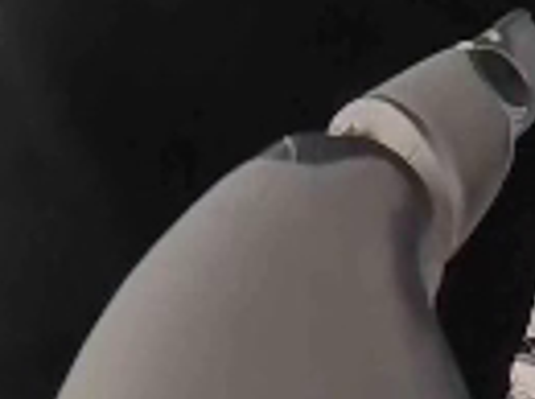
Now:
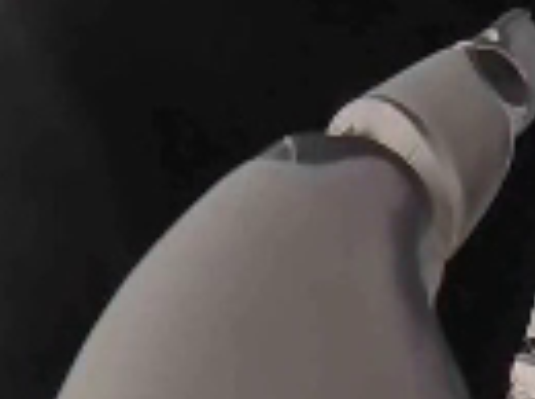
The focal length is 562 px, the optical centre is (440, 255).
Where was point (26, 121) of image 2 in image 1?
[22, 146]
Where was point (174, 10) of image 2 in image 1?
[170, 35]
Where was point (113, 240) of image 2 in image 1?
[108, 269]
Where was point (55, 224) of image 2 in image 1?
[51, 251]
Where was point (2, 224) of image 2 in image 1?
out of view
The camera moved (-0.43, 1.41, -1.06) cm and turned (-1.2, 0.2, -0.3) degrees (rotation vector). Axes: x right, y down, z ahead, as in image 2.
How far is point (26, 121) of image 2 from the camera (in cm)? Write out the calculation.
Match in image 1: (22, 146)
Lens distortion: too large to triangulate
Depth ≈ 74.8 cm
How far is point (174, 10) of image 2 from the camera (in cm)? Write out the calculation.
Match in image 1: (170, 35)
Lens distortion: too large to triangulate
Depth ≈ 72.9 cm
